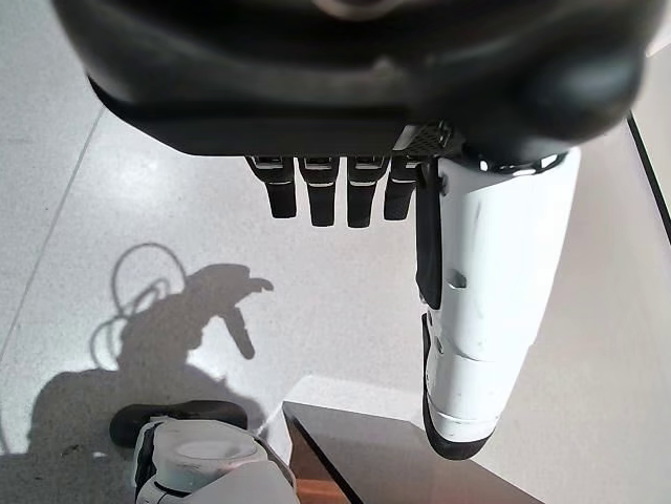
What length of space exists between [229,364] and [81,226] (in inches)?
12.48

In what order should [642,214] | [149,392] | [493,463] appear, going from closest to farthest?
[149,392] < [493,463] < [642,214]

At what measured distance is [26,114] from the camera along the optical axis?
1.755 ft

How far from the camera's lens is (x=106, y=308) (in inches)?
20.24

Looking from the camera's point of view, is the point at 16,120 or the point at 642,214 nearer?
the point at 16,120

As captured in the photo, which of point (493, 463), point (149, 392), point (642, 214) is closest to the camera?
point (149, 392)

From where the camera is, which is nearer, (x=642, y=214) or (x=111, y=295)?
(x=111, y=295)

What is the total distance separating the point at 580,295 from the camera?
103.7 centimetres

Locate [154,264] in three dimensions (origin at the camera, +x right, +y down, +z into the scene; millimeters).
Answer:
(-310, 25, 558)

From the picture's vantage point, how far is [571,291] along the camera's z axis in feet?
3.365

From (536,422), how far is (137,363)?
34.39 inches

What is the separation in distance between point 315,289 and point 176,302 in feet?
0.803

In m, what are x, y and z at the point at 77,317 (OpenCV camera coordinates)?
(-0.388, 0.100, 0.496)

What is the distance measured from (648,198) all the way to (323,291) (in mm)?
1565

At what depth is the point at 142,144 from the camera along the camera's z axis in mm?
602

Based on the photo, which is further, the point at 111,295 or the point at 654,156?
the point at 654,156

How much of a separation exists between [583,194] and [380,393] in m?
1.060

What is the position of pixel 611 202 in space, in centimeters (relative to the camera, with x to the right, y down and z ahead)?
(101.3, -17.6, 128.3)

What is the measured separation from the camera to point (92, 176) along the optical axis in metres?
0.553

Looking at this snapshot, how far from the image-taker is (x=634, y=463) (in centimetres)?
94.5

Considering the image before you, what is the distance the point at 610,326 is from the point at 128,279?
1302mm

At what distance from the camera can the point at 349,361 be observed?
0.662m

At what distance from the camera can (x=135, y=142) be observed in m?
0.598
